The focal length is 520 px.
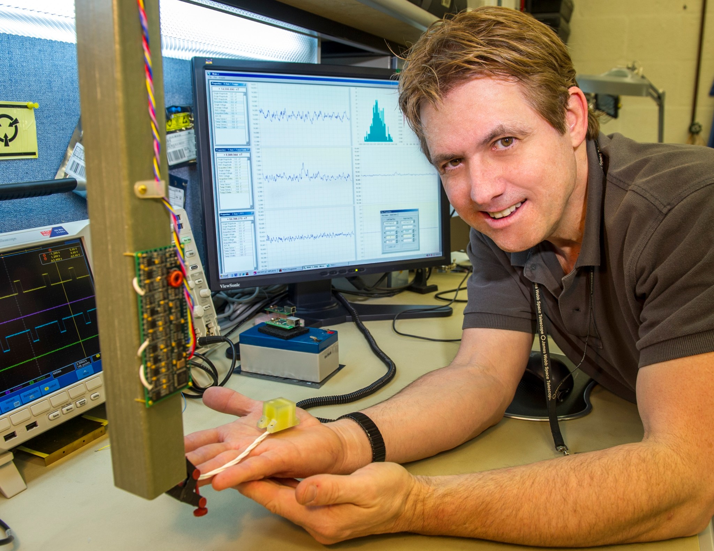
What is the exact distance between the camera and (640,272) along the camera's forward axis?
0.71 metres

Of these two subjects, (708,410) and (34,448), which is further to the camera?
(34,448)

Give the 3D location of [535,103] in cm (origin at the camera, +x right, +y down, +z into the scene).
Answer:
(27, -26, 79)

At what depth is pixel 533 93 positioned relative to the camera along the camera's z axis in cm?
79

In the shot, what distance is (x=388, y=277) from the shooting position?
1.56 m

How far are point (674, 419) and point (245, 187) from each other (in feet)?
2.85

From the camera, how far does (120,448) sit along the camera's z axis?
0.45m

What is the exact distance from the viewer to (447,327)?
4.04ft

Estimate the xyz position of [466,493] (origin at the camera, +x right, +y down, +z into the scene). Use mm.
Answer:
(122, 243, 586)

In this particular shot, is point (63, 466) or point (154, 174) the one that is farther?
point (63, 466)

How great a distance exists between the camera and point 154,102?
41 cm

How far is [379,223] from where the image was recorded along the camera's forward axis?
128cm

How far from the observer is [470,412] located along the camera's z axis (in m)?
0.76

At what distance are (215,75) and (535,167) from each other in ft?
2.22

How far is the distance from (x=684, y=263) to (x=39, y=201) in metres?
1.01

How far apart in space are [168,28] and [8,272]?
741mm

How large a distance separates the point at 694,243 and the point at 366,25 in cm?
107

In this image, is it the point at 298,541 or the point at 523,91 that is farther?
the point at 523,91

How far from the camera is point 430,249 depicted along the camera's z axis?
4.45 ft

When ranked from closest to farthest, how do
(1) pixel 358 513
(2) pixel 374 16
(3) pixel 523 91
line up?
(1) pixel 358 513
(3) pixel 523 91
(2) pixel 374 16

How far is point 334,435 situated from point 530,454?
285 millimetres

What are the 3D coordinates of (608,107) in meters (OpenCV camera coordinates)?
(1.12, -0.74, 2.33)

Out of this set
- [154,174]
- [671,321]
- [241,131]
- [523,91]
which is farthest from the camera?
[241,131]
